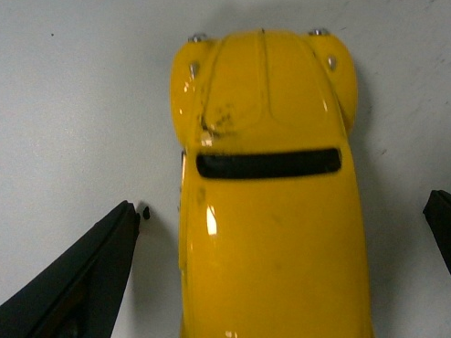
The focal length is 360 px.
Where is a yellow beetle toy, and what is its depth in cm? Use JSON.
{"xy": [268, 184], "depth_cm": 7.7}
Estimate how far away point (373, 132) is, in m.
0.108
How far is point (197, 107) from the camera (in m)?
0.082
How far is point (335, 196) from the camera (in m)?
0.078
